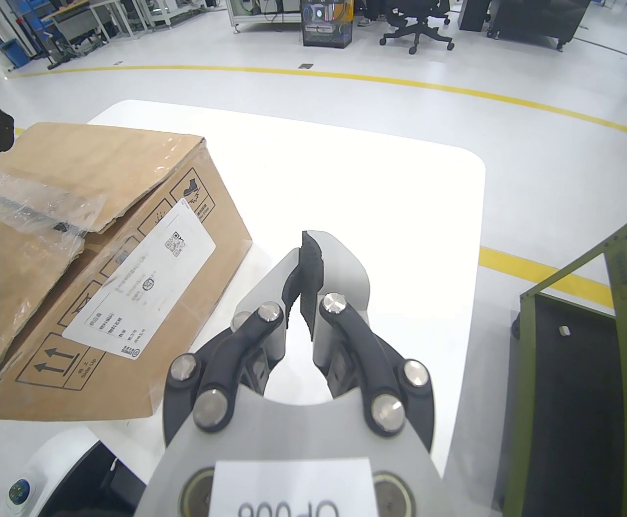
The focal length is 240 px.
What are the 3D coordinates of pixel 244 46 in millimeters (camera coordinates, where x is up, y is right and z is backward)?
(2309, -631, -2530)

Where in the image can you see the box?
(122,161)

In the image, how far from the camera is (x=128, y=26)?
132.89 inches

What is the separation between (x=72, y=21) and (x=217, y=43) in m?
2.901

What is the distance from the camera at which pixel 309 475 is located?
46 mm

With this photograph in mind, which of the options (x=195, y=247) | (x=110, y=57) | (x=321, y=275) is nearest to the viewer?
(x=321, y=275)

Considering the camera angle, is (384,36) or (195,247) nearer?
(195,247)

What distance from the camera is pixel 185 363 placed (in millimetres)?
71

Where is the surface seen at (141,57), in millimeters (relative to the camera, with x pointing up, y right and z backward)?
(2458, -2006, -2794)

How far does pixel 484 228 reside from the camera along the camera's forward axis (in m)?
0.992

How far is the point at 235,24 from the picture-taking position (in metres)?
2.781

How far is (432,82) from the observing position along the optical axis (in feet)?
5.638

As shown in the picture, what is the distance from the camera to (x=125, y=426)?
24.2cm

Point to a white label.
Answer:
(142, 289)

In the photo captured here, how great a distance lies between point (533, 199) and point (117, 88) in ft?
11.864

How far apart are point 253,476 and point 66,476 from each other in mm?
742

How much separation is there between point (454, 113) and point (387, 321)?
5.995 feet

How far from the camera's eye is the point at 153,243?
7.31 inches

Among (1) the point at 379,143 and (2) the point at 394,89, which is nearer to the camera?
(1) the point at 379,143
